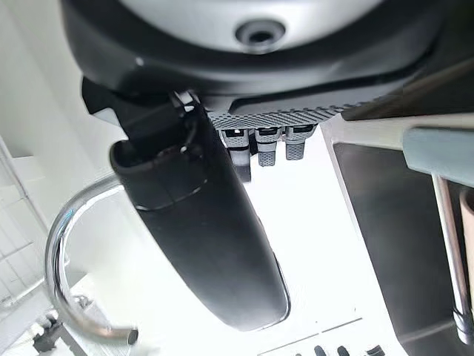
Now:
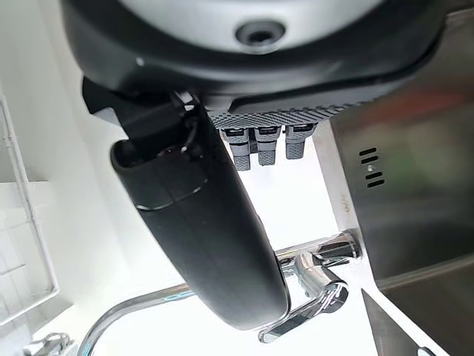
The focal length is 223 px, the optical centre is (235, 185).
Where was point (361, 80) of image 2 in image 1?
on the gripper
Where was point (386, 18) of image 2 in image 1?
on the gripper
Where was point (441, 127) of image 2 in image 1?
out of view
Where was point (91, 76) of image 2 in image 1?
on the gripper
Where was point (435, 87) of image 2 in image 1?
out of view
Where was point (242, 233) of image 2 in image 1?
on the gripper
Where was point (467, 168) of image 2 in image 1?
out of view
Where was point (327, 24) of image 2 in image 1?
on the gripper
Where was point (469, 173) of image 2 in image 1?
out of view
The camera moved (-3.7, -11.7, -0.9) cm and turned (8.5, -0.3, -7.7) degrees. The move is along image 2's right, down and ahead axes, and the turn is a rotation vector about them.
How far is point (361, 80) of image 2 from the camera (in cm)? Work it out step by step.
Match in image 1: it moves with the camera, so can't triangulate
Depth: about 5.3 cm
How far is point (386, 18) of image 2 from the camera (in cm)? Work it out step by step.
Match in image 1: it moves with the camera, so can't triangulate
Depth: about 4.3 cm
